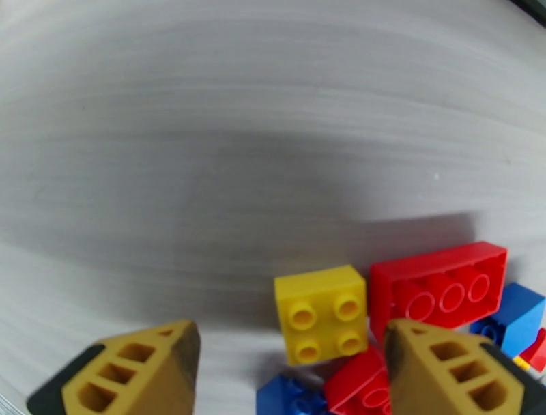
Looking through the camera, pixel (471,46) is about 106 mm away.
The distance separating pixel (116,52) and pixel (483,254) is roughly 185 mm.
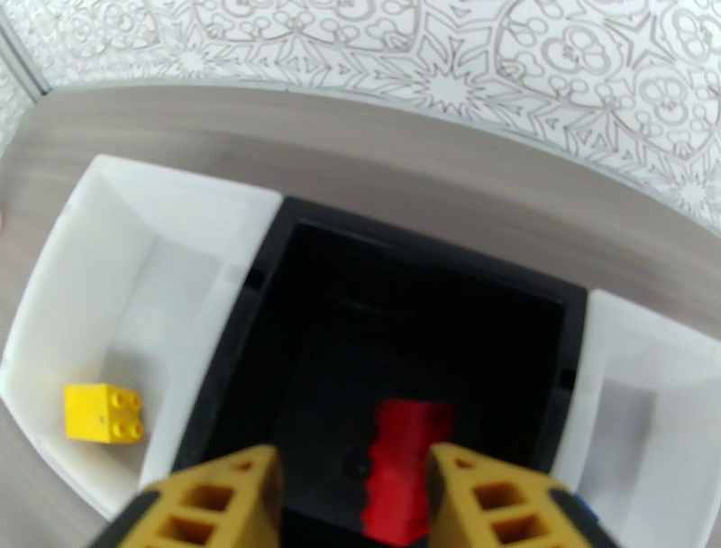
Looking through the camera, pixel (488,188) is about 227 mm away.
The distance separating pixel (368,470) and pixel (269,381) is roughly 69 mm.
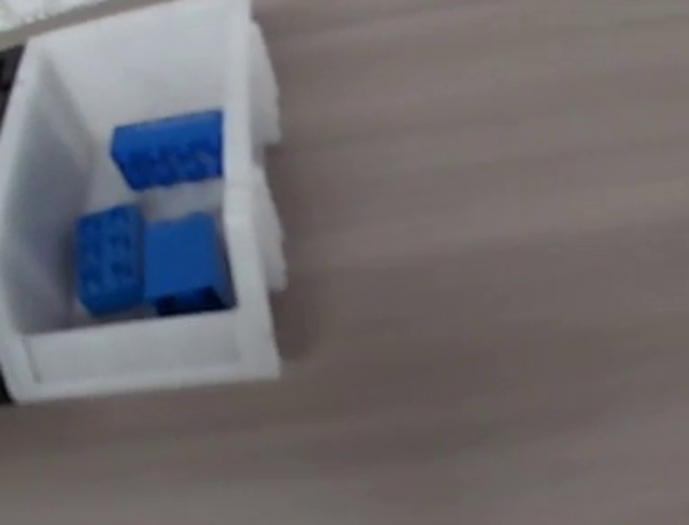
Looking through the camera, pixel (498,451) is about 290 mm away.
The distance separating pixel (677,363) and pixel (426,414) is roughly 112 mm.
